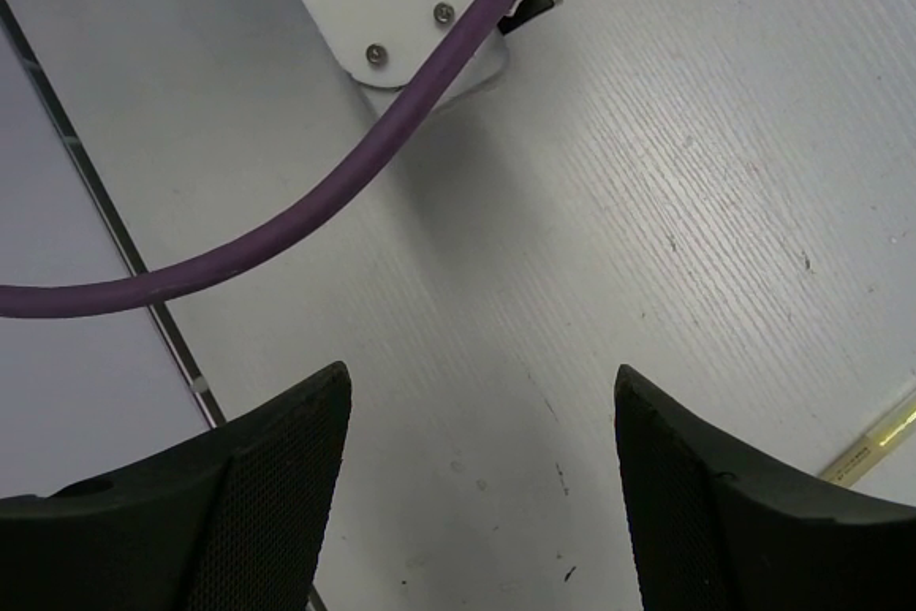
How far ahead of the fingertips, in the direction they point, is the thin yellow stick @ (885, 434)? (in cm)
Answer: 5.1 cm
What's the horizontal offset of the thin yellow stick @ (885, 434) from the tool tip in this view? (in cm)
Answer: right: 17.7 cm
